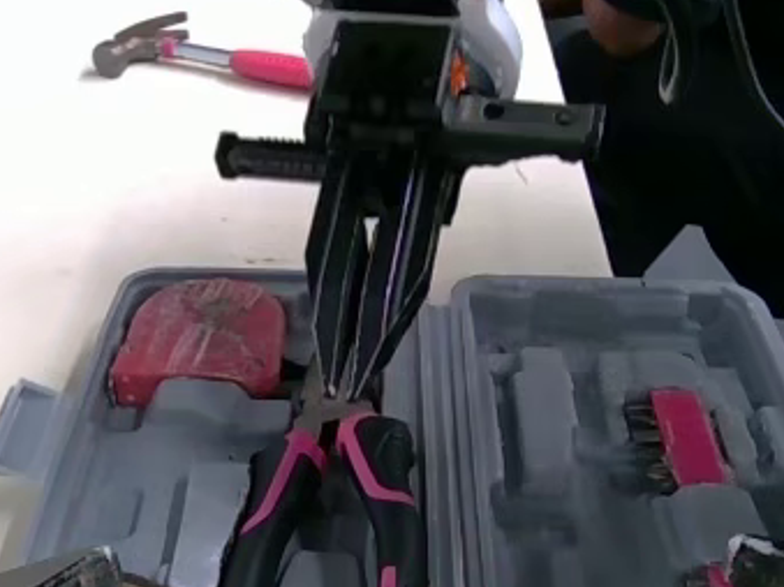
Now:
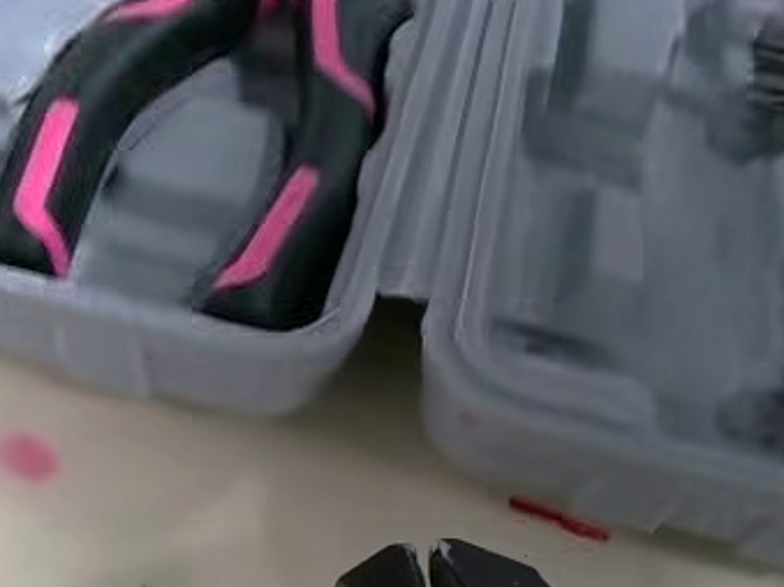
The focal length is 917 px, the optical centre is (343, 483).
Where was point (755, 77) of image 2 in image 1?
[629, 433]
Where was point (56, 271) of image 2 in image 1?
out of view
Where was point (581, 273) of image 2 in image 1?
out of view
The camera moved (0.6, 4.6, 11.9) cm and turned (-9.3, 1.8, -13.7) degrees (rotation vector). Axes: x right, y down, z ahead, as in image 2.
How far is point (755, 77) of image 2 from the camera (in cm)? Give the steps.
Same point in image 1: (629, 433)
Lens distortion: small
Corrected for the turn = (629, 433) rotated by (9.3, -1.8, 13.7) degrees = (624, 351)
Disparity in y = 351 - 77 = 274 px
Pixels from centre = 351 - 483 = -132 px
Depth = (focal length * move down - pixels from centre * move ahead) / disparity = (917 * 4.6 - (-132) * 11.9) / 274 = (4218.2 - (-1570.8)) / 274 = 5789 / 274 = 21.1 cm
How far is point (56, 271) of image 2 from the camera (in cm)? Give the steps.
Same point in image 1: out of view, so can't triangulate
Estimated depth ~ 14.7 cm
